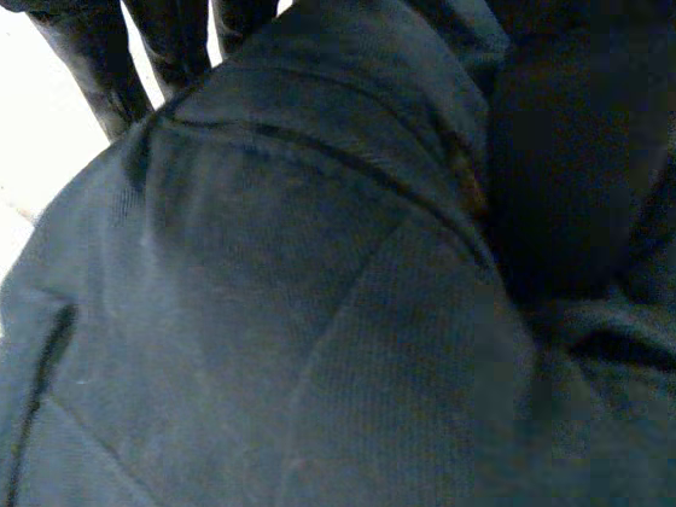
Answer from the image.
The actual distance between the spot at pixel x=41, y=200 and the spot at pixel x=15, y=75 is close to 11.0 centimetres.
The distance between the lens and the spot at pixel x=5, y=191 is 41.3 centimetres.
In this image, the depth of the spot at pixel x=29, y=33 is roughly 39.6 centimetres.
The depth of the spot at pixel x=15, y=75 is 39.9 centimetres.
